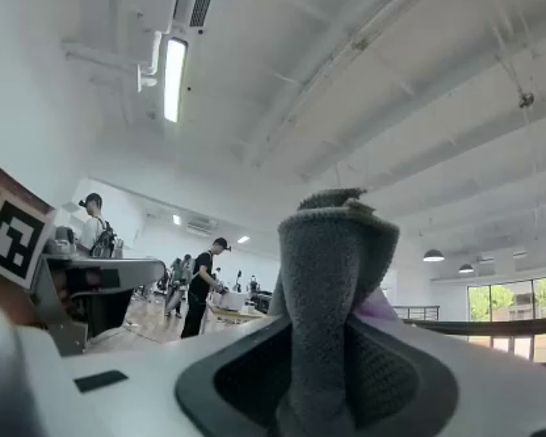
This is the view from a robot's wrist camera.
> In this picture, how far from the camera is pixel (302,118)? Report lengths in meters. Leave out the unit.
2.80
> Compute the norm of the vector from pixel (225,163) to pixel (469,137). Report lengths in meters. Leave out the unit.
4.52
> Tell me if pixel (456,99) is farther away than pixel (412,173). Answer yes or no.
No.
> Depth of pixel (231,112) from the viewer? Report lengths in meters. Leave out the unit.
2.87
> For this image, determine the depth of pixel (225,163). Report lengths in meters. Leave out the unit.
3.99
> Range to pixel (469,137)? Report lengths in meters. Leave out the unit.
2.08
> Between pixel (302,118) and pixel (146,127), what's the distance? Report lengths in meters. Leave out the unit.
3.00
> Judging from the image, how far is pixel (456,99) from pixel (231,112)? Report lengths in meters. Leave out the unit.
3.26
